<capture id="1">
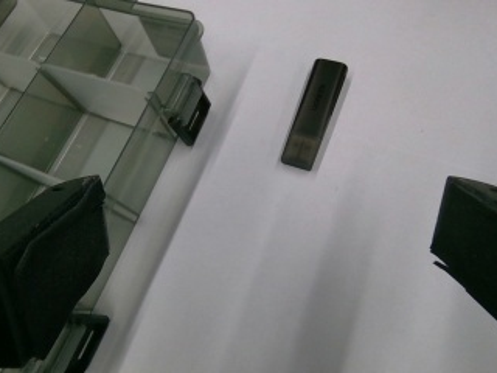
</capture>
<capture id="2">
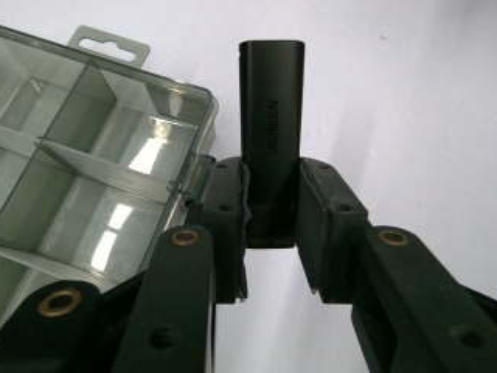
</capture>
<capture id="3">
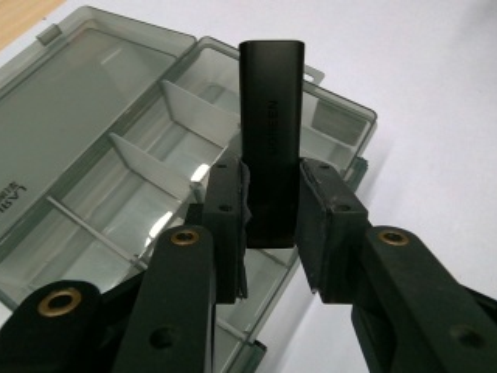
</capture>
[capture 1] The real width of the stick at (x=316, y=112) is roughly 0.016 metres.
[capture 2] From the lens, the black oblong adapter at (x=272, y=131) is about 0.091 metres away.
